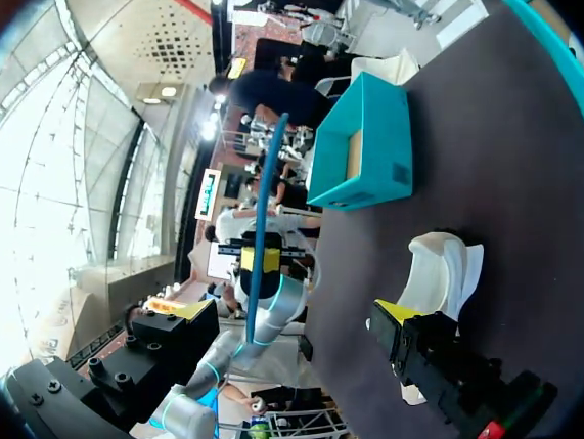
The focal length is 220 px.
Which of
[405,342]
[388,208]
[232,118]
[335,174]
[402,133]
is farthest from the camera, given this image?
[232,118]

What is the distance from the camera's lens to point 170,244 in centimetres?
622.9

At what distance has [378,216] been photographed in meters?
0.54

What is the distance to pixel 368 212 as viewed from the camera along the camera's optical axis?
593 mm

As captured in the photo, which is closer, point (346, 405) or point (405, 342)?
point (405, 342)

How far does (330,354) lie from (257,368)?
49.3 centimetres

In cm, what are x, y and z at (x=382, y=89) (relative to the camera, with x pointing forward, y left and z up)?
(42.3, -21.7, 31.9)

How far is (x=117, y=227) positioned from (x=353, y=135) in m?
6.13

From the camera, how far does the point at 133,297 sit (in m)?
4.39

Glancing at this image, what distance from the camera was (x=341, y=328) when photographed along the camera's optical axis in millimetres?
609

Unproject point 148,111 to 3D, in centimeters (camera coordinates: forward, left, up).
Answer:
(464.5, 415.4, 317.1)

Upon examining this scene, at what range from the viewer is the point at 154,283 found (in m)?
5.48

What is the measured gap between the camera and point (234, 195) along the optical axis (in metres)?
6.83

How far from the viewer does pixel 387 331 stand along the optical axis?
0.09 metres

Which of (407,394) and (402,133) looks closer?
(407,394)

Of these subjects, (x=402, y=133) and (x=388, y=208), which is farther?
(x=388, y=208)

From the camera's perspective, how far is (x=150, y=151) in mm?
5088

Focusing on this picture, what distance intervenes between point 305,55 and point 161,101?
529.9 centimetres

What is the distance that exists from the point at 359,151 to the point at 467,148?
43.9 cm

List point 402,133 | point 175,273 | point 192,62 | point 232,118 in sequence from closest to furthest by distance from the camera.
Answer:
point 402,133
point 192,62
point 232,118
point 175,273

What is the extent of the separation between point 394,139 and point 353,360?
58.2 centimetres

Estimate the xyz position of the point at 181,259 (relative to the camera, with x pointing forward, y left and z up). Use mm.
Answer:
(6580, 3773, -1338)

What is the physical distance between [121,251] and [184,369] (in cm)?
652.7
